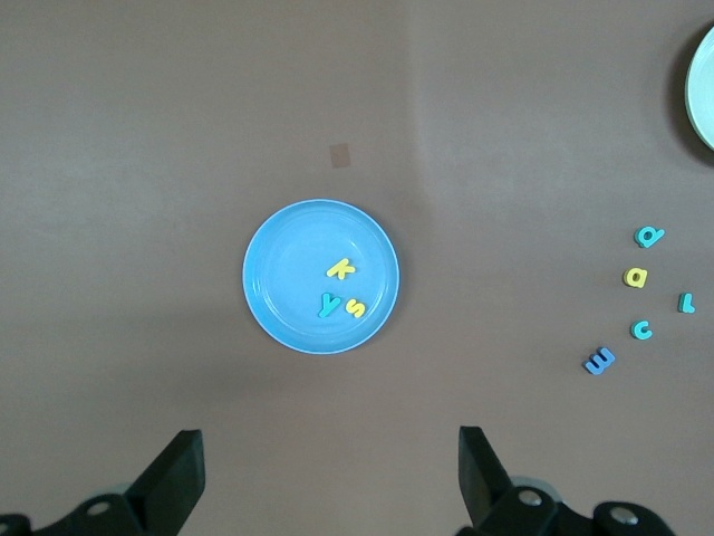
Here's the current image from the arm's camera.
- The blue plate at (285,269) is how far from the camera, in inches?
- Somewhere near 22.2 inches.
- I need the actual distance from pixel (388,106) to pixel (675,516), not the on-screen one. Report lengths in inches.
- Roughly 27.1 inches in a straight line.
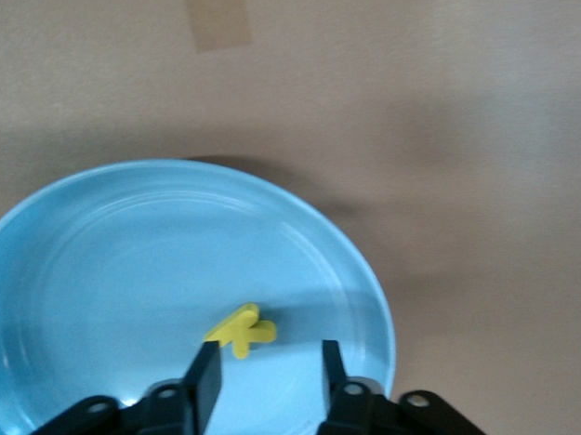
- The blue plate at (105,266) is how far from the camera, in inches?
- Somewhere near 6.6 inches.
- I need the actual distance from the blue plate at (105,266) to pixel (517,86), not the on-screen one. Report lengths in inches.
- Roughly 8.0 inches in a straight line.
